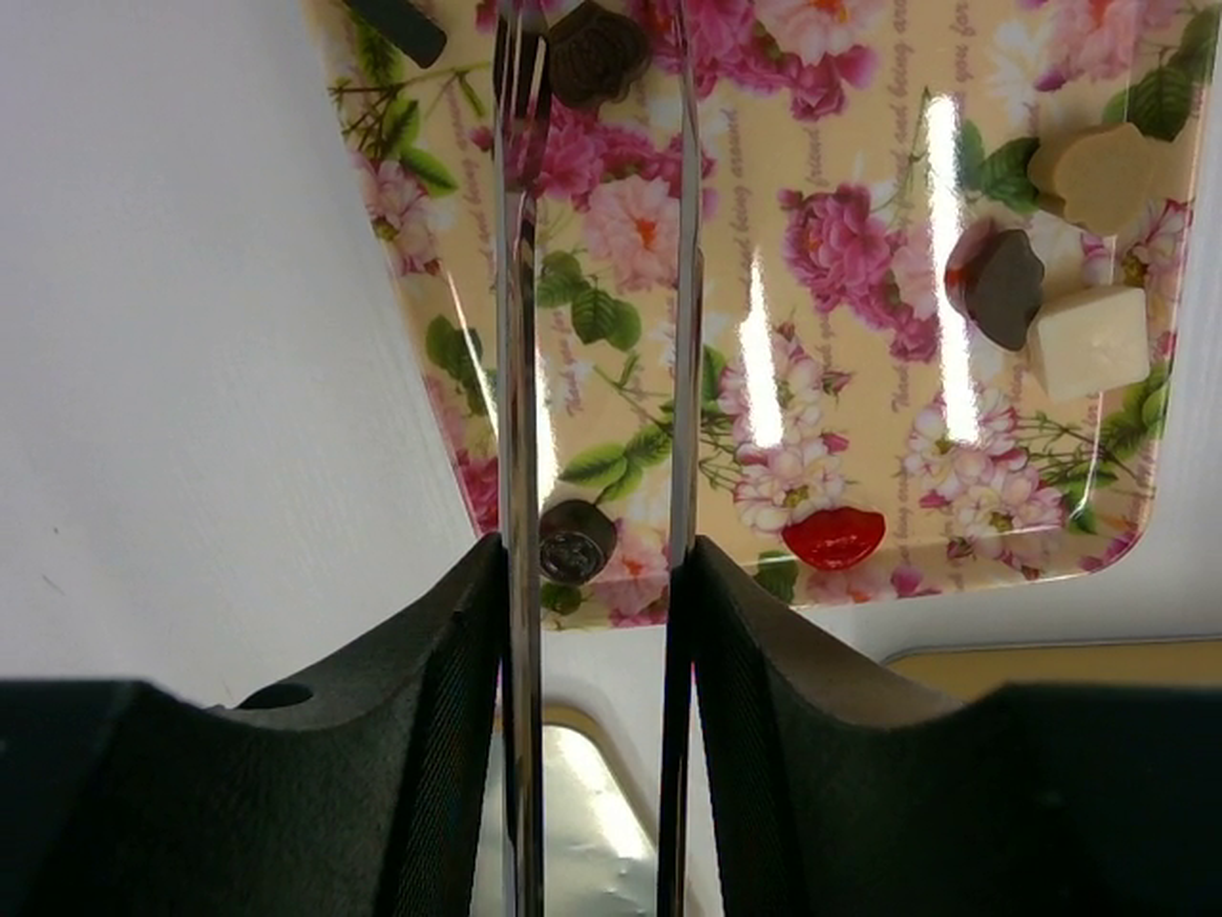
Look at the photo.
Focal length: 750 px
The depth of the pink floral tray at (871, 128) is 20cm.
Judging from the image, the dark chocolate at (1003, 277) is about 3cm long.
